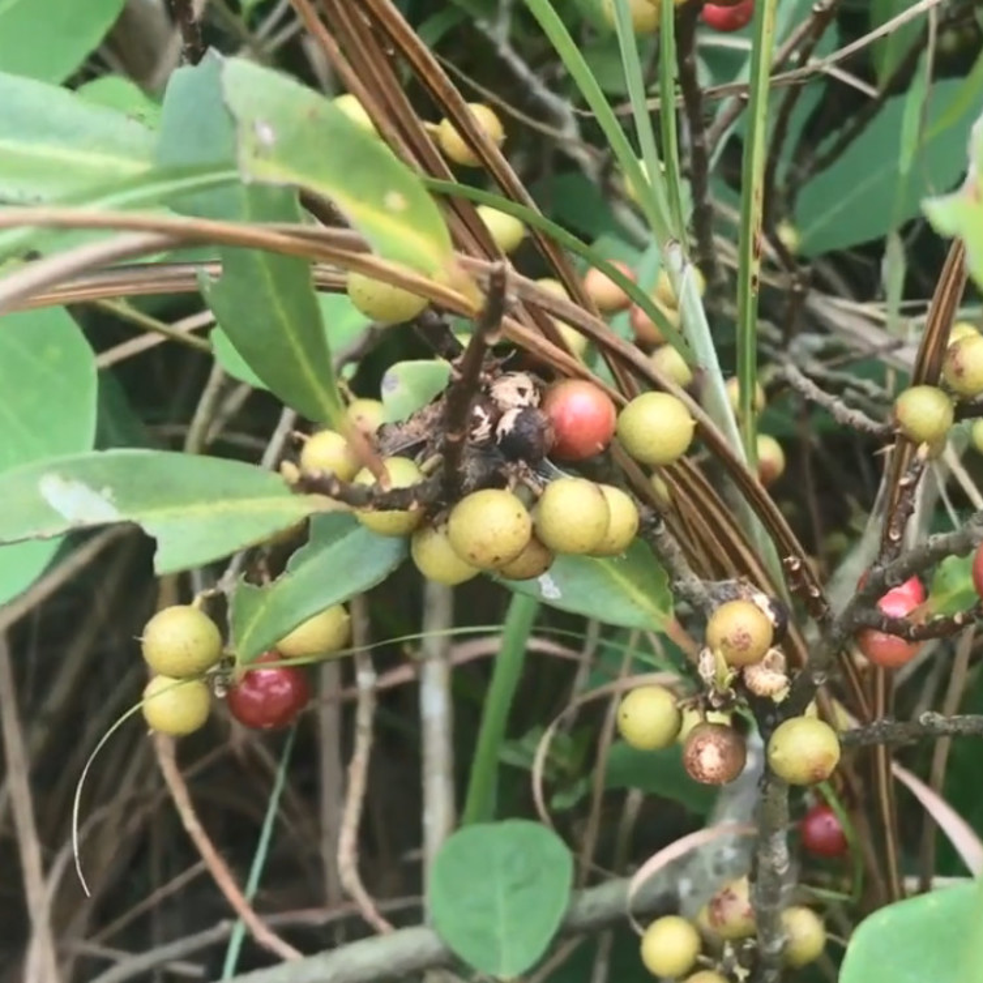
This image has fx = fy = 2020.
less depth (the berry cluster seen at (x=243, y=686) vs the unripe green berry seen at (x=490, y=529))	The unripe green berry.
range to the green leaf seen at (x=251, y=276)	0.16 metres.
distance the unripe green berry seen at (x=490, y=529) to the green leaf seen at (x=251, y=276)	0.03 metres.
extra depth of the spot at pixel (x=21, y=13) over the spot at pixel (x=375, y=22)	0.07 metres.
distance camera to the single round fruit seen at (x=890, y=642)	0.20 metres.
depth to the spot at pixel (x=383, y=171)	0.15 metres.
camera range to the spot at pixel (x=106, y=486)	0.17 metres.
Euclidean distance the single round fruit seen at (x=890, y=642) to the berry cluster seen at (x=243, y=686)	0.07 metres.
